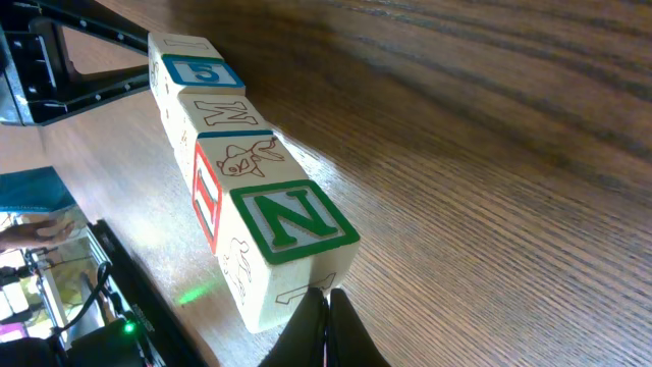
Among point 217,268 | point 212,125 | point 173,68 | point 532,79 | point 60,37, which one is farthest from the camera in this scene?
point 217,268

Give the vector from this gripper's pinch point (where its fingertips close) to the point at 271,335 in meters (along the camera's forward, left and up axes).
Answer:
(0.126, 0.034, -0.068)

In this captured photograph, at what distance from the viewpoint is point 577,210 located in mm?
87

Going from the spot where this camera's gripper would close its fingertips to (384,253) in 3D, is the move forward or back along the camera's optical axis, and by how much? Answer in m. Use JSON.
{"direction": "forward", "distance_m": 0.042}

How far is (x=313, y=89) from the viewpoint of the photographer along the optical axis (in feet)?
0.458

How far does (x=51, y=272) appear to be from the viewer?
1.842 meters

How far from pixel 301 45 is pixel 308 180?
0.064m

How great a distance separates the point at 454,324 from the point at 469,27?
10.1cm

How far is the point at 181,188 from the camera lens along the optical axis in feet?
0.846

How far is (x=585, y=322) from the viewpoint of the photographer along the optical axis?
0.093 metres

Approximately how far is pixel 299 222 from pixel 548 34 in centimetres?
8.0

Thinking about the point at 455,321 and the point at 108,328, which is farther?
the point at 108,328

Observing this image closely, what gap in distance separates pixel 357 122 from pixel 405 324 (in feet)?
0.283

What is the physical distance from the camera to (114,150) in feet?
1.162

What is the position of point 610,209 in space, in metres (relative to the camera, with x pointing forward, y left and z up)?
(0.082, -0.072, -0.007)

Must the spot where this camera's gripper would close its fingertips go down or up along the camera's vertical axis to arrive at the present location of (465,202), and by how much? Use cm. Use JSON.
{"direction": "up", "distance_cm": 2.8}

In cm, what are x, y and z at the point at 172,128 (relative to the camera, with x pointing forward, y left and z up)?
(14.4, 6.6, 2.3)

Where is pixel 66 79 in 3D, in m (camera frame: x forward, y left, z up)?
(0.174, 0.136, 0.055)

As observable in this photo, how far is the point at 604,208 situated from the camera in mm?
83

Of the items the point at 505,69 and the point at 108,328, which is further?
the point at 108,328

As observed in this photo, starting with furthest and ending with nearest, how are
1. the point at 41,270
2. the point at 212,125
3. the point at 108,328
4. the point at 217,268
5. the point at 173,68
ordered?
the point at 41,270 > the point at 108,328 > the point at 217,268 > the point at 173,68 > the point at 212,125

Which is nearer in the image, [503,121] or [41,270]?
[503,121]

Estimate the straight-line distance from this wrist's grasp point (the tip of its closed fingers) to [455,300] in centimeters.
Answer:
5.5

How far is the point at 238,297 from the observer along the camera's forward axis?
0.099 meters

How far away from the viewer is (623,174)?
0.260ft

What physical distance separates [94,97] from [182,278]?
0.195m
